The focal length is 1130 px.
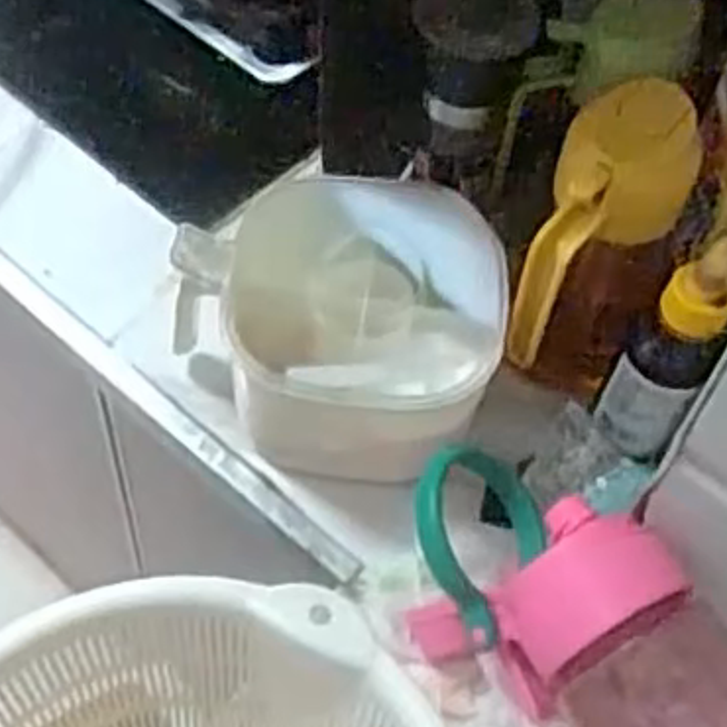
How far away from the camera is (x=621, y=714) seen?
1.496 ft

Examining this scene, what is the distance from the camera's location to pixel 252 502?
605 mm

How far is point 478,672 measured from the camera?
53.8cm

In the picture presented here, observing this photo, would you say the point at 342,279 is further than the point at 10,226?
No

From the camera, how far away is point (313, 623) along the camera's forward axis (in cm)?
46.6

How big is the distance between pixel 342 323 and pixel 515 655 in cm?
17.7

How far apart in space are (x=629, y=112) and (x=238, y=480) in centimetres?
27.5

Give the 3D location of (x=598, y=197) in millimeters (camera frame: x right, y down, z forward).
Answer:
(107, -76, 513)

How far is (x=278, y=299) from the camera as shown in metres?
0.57

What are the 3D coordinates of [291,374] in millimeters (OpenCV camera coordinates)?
(-34, 5, 529)

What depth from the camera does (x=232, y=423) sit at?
615 millimetres

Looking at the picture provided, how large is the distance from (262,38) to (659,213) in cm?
38.6

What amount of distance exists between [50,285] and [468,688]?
330 mm

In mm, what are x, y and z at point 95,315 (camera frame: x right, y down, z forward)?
(-154, -28, 648)

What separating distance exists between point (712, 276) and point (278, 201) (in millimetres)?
220

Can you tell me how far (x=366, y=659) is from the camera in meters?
0.46

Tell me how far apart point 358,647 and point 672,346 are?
0.707 feet

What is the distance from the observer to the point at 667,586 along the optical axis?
1.530ft

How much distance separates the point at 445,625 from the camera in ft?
1.74
